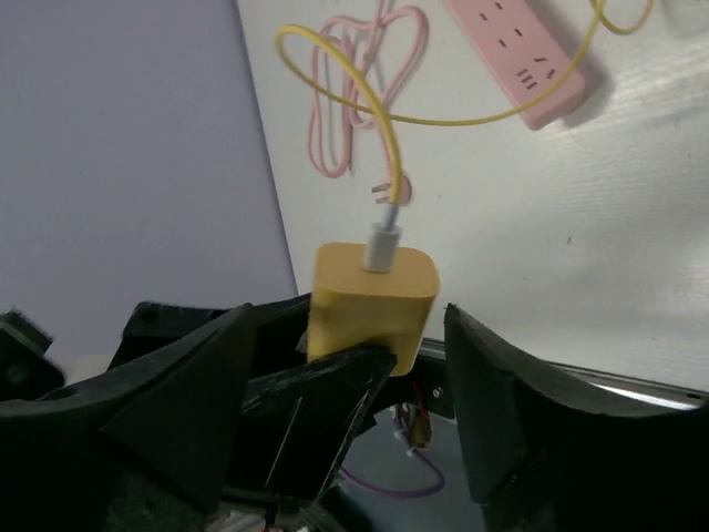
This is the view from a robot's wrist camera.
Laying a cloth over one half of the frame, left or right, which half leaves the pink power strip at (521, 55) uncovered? Left
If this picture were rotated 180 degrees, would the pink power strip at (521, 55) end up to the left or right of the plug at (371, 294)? Left
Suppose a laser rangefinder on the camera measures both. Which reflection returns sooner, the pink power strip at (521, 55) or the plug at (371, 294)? The plug
